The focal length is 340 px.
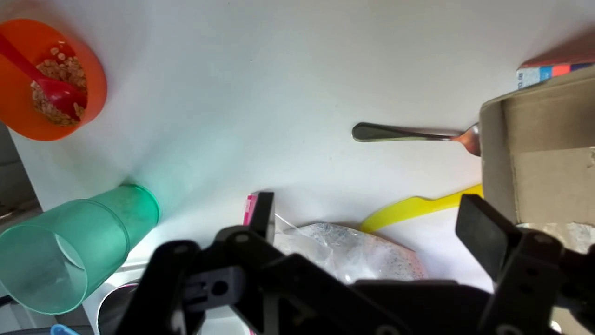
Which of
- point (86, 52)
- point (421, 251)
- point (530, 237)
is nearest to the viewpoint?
point (530, 237)

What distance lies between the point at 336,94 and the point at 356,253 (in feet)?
0.573

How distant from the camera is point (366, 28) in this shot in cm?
33.4

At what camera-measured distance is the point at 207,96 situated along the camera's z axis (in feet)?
1.221

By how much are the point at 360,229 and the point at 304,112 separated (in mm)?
148

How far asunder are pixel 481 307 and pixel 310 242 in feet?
0.877

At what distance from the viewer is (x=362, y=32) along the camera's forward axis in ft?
1.102

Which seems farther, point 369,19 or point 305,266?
point 369,19

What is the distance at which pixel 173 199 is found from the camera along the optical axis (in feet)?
1.348

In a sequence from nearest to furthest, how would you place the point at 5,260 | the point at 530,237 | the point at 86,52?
the point at 530,237
the point at 5,260
the point at 86,52

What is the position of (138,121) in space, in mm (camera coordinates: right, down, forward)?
(-184, -54, 389)

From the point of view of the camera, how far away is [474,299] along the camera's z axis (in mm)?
90

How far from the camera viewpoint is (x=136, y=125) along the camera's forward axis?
390mm

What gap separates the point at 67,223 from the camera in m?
0.291

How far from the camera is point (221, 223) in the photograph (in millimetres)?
413

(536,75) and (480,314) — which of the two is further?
(536,75)

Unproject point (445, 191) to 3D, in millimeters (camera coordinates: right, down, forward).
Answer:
(158, 25, 372)

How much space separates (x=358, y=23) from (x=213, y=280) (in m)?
0.298

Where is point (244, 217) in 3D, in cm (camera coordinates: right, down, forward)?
(-6.3, 5.6, 38.9)

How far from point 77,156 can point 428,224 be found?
419 mm

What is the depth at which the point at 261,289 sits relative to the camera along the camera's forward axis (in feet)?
0.319

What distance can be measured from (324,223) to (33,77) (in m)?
0.335

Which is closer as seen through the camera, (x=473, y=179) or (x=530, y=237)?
(x=530, y=237)
